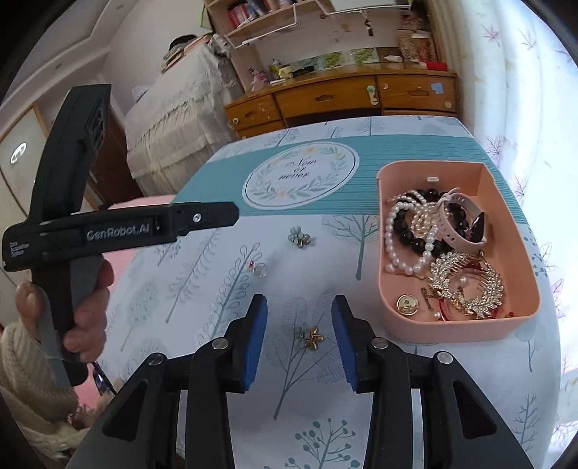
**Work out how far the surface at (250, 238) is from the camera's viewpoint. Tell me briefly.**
The camera is 28.0cm from the surface at (250, 238).

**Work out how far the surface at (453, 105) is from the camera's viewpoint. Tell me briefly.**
The camera is 59.0cm from the surface at (453, 105).

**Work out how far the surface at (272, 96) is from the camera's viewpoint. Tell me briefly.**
The camera is 90.0cm from the surface at (272, 96).

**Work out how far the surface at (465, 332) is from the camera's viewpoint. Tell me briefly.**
The camera is 10.8cm from the surface at (465, 332).

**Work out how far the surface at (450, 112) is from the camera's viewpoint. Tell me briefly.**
The camera is 62.4cm from the surface at (450, 112).

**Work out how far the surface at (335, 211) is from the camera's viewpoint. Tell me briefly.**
The camera is 26.3cm from the surface at (335, 211).

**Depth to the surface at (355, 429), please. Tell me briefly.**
It's about 11.4cm away.

